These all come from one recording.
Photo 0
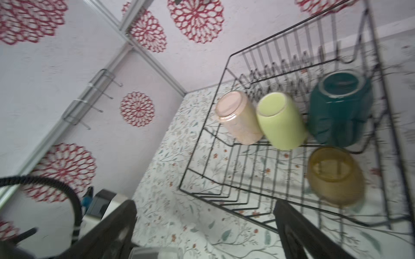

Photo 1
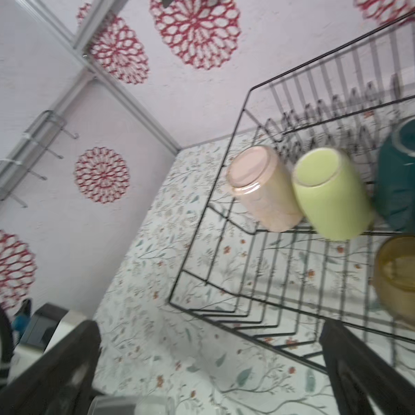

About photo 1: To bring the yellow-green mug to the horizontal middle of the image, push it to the left.
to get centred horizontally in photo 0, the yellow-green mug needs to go left.
